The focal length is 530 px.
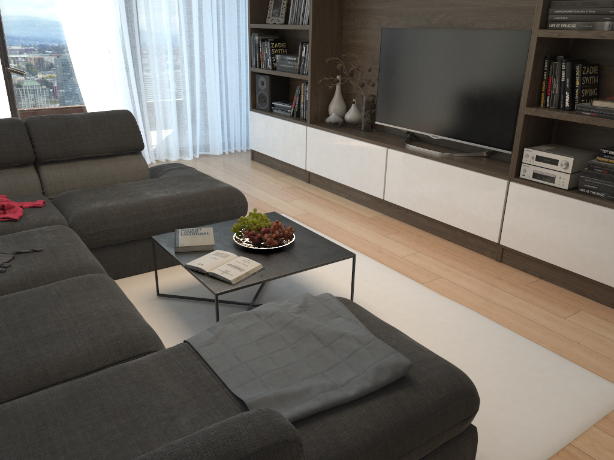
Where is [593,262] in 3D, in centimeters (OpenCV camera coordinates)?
(146, 17, 270)

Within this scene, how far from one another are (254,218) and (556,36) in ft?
5.78

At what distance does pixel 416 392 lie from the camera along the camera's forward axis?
1.41 m

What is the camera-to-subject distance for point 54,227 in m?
2.46

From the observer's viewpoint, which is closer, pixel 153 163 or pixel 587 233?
pixel 587 233

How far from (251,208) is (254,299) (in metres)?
1.49

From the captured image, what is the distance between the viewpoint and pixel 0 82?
4.28m

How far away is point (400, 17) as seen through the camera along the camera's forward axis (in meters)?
3.88

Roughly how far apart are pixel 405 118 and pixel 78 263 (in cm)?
255

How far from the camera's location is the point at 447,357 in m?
2.24

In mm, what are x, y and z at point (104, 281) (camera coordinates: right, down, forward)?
(-750, 190, 1971)

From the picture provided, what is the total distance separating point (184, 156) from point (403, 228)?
263 centimetres

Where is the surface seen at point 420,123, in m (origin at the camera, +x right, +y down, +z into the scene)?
(0.80, -0.75, 3.74)

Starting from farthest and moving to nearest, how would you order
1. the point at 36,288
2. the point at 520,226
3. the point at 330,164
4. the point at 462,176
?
1. the point at 330,164
2. the point at 462,176
3. the point at 520,226
4. the point at 36,288

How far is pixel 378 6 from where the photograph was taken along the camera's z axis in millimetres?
4043

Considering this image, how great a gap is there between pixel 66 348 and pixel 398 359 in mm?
960

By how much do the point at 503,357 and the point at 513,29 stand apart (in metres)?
2.01

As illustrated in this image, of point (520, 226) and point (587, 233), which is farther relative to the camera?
point (520, 226)

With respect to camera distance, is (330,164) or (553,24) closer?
(553,24)

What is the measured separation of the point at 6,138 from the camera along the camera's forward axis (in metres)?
3.03

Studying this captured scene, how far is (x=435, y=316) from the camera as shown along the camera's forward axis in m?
2.56

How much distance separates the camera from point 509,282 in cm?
295

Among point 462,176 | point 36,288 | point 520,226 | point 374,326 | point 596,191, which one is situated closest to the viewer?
point 374,326
